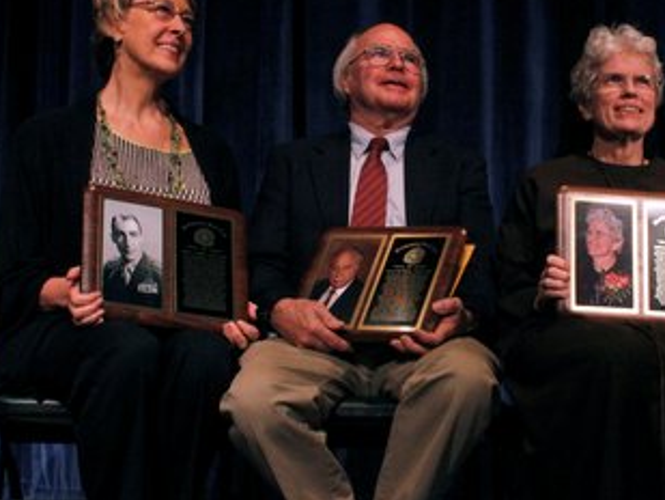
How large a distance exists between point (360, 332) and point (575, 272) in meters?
0.53

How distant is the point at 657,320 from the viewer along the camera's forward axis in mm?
2641

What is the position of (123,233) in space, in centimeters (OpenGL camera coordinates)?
(-47, 4, -272)

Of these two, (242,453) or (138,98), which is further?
(138,98)

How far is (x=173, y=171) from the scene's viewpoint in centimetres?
312

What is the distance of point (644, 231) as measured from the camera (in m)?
2.70

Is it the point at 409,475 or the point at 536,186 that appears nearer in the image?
the point at 409,475

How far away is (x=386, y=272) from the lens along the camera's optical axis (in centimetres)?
280

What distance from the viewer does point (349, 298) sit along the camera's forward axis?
282 centimetres

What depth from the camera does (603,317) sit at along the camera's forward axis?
8.73 feet

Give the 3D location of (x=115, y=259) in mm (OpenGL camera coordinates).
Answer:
(-489, -23, -2718)

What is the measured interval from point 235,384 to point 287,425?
0.16 metres

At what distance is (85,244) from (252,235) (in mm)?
608

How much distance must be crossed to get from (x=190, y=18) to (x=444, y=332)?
1.12m

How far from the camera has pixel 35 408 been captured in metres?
2.74

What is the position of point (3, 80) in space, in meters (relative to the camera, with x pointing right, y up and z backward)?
(-1.19, 0.61, -4.43)

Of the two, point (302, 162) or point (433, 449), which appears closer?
point (433, 449)

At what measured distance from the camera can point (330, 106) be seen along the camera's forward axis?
414 centimetres

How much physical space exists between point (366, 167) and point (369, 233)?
0.45m

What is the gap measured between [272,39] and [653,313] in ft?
6.47

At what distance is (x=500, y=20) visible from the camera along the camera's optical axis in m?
4.14
